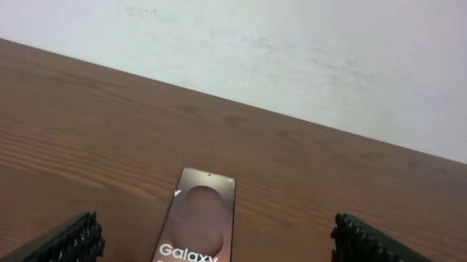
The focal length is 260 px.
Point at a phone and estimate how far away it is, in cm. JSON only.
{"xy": [192, 253], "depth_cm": 26.0}
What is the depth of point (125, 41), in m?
0.556
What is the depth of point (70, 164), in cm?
31.9
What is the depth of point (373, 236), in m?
0.075
